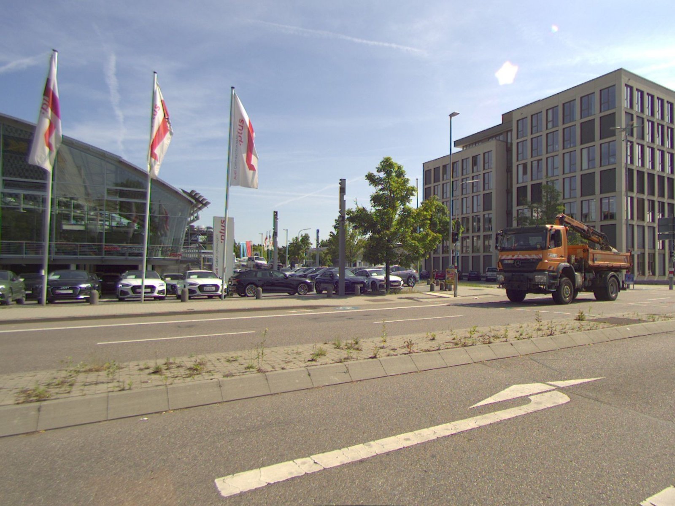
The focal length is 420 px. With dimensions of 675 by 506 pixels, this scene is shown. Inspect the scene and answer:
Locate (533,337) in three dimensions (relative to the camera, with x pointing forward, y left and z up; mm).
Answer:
(6697, -3238, -1347)

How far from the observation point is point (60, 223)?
60.8 m

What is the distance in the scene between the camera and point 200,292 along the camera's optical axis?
1927 centimetres

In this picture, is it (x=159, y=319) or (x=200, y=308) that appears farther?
(x=200, y=308)

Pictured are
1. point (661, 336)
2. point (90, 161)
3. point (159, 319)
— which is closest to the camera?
point (661, 336)

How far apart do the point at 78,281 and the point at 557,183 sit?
60.7 m

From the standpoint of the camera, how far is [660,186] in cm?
5649

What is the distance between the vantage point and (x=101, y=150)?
32141 millimetres

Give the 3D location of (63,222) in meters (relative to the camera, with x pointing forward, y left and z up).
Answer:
(61.03, 38.57, 4.21)

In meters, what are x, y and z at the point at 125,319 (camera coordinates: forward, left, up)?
(11.41, 5.62, -1.71)

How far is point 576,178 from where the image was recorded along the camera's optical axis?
56474 mm

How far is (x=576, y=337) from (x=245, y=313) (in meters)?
9.01

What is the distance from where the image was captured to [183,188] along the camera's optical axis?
34898 mm

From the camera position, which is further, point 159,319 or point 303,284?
point 303,284

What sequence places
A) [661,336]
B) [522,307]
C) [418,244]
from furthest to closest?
[418,244] > [522,307] > [661,336]

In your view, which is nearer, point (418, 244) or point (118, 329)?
point (118, 329)

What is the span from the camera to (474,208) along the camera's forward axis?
2909 inches

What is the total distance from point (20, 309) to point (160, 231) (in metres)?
40.1

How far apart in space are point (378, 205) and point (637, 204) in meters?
49.2

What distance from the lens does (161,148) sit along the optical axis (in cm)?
1675

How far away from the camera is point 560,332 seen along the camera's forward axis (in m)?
7.08

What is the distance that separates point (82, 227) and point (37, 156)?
178 feet

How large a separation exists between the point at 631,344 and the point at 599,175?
56762mm
